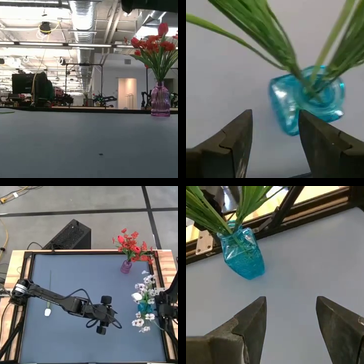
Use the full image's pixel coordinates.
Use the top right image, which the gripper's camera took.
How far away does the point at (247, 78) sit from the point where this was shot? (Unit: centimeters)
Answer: 26.3 cm.
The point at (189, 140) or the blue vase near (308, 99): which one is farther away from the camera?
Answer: The point at (189, 140).
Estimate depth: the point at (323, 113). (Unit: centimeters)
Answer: 16.0 cm.
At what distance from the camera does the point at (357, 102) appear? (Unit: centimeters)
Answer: 28.1 cm.
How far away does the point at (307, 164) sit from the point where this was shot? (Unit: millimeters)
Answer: 241 mm.
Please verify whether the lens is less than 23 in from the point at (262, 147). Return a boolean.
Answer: True
